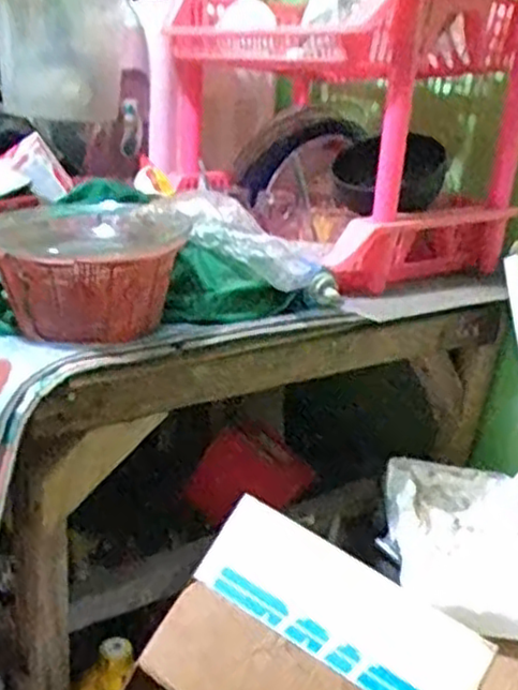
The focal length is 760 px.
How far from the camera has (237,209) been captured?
33.67 inches

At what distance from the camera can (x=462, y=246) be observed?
1057 mm

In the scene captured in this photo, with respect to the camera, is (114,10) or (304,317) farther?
(114,10)

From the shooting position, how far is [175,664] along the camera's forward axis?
0.678 meters

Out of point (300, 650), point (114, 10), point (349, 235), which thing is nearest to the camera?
point (300, 650)

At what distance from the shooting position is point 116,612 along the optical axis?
0.926 m

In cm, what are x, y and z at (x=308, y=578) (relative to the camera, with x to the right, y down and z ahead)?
(4.6, 21.9, 70.6)

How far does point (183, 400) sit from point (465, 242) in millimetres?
491

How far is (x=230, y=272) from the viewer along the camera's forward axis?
84.8 centimetres

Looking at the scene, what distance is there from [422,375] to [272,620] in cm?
47.3

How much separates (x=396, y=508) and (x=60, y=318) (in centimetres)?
51.6

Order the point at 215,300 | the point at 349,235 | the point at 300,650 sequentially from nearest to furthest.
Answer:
the point at 300,650, the point at 215,300, the point at 349,235

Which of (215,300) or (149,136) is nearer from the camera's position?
(215,300)

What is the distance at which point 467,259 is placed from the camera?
1074 millimetres

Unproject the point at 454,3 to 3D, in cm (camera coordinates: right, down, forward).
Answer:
(21.7, -38.1, 86.8)

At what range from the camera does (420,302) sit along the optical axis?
938 millimetres

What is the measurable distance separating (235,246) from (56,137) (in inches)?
22.12

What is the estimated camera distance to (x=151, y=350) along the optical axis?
0.731 meters

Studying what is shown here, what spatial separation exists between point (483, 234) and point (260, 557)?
54.4cm

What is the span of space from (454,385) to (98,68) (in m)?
0.691

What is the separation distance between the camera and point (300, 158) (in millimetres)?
1097

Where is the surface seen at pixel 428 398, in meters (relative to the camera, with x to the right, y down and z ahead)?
(0.239, 0.076, 1.081)

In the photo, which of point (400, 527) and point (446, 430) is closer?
point (400, 527)
